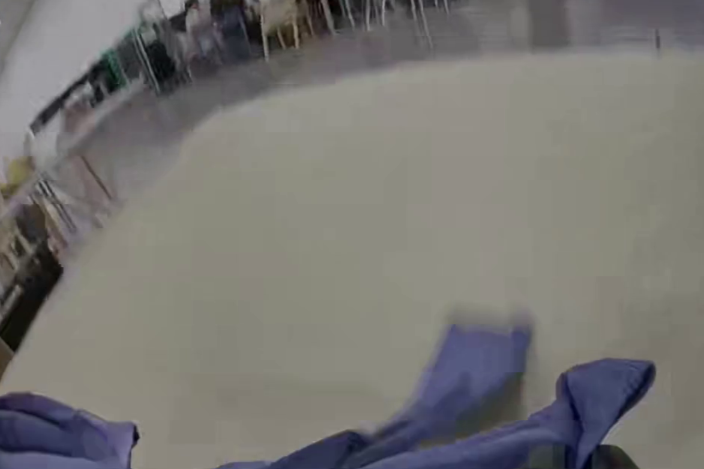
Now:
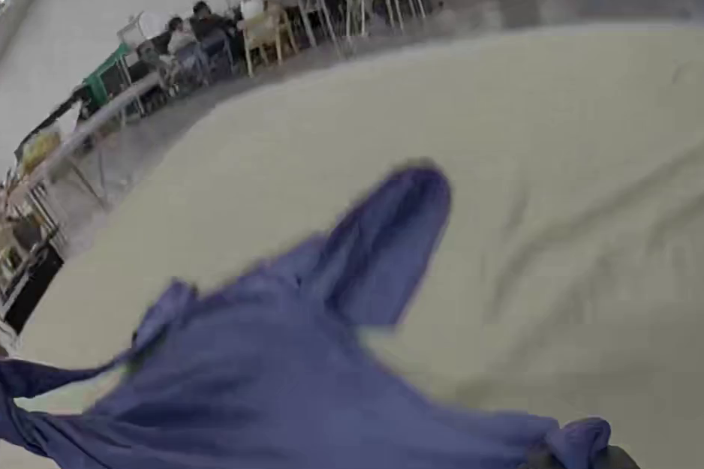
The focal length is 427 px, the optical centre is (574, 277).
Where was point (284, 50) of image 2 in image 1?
[302, 36]
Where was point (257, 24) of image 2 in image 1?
[274, 8]
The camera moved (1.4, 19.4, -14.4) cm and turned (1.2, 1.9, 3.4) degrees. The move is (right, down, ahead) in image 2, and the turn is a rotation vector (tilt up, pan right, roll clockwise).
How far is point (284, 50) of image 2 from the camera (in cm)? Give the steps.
In image 1: (302, 36)
Lens distortion: too large to triangulate
Depth ≈ 400.5 cm
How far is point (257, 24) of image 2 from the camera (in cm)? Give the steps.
In image 1: (274, 8)
Lens distortion: too large to triangulate
Depth ≈ 347.4 cm
